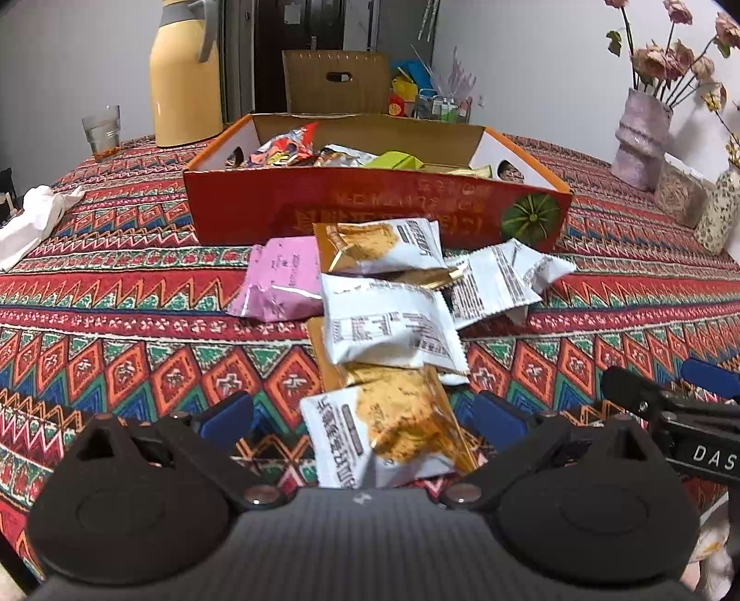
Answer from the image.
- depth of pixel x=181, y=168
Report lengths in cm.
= 42.5
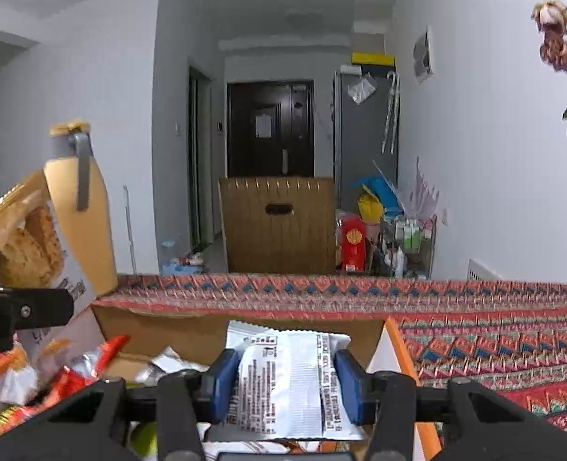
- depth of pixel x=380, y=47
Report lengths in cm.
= 331.2
